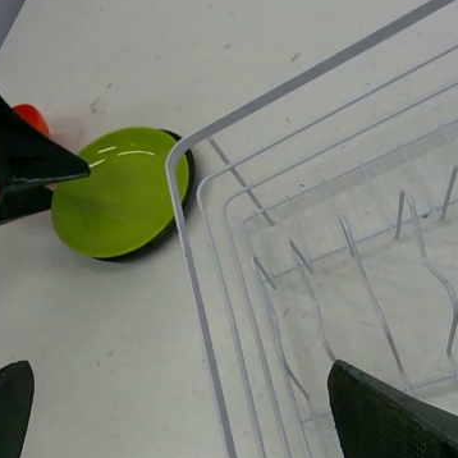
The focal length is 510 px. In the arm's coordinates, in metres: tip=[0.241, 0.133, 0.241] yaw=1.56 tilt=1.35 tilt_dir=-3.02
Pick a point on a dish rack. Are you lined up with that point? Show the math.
Dish rack: pixel (406, 248)
Spot straight below the gripper: (360, 449)
Gap right in the image ≈ 0.052 m
Gap up in the image ≈ 0.136 m
Image right, in the arm's axes = (cos(yaw), sin(yaw)) = (cos(1.56), sin(1.56)) = (0.011, 1.000)
Image up, in the arm's axes = (-sin(yaw), cos(yaw)) = (-1.000, 0.011)
Move = gap right * image right + gap up * image up = 0.052 * (0.011, 1.000) + 0.136 * (-1.000, 0.011) = (-0.135, 0.053) m
New position = tip + move = (0.241, 0.133) + (-0.135, 0.053) = (0.106, 0.186) m
Distance to move = sqrt((-0.135)^2 + 0.053^2) = 0.145 m
Lined up (within 0.02 m)? 0.145 >= 0.02, so no
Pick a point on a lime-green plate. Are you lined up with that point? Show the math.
Lime-green plate: pixel (110, 214)
Spot straight below the gripper: (360, 449)
Gap right in the image ≈ -0.211 m
Gap up in the image ≈ 0.245 m
Image right, in the arm's axes = (cos(yaw), sin(yaw)) = (cos(1.56), sin(1.56)) = (0.011, 1.000)
Image up, in the arm's axes = (-sin(yaw), cos(yaw)) = (-1.000, 0.011)
Move = gap right * image right + gap up * image up = -0.211 * (0.011, 1.000) + 0.245 * (-1.000, 0.011) = (-0.247, -0.208) m
New position = tip + move = (0.241, 0.133) + (-0.247, -0.208) = (-0.006, -0.075) m
Distance to move = sqrt((-0.247)^2 + (-0.208)^2) = 0.323 m
Lined up (within 0.02 m)? 0.323 >= 0.02, so no
